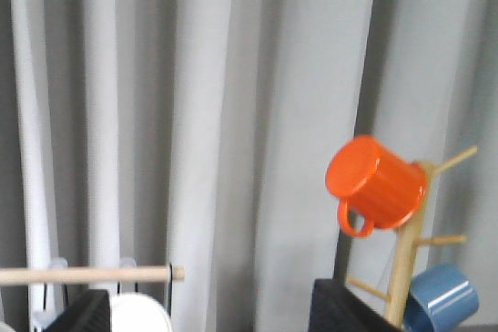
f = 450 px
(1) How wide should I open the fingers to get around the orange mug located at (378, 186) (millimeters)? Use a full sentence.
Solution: The true width of the orange mug located at (378, 186) is 88 mm.
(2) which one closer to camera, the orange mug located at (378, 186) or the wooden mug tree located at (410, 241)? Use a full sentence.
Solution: Weighing the orange mug located at (378, 186) against the wooden mug tree located at (410, 241) for camera distance, the nearer is the orange mug.
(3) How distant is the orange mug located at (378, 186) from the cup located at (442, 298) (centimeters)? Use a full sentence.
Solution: The direct distance between the cup located at (442, 298) and the orange mug located at (378, 186) works out to 16.5 cm.
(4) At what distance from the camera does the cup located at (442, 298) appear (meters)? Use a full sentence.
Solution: The z-distance from the camera to the cup located at (442, 298) is 0.478 m.
